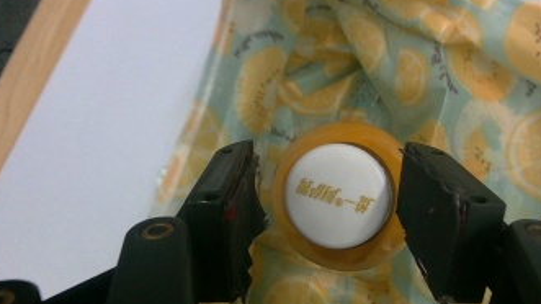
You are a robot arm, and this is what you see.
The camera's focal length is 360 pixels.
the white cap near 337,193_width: 0.03 metres
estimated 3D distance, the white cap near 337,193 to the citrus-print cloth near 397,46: 0.13 metres
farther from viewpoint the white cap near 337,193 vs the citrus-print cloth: The citrus-print cloth
